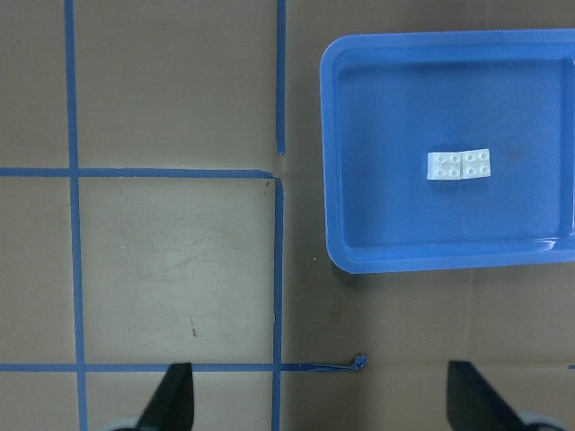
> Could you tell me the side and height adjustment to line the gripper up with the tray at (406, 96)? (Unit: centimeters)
Move the gripper 12.6 centimetres to the right and 16.5 centimetres up.
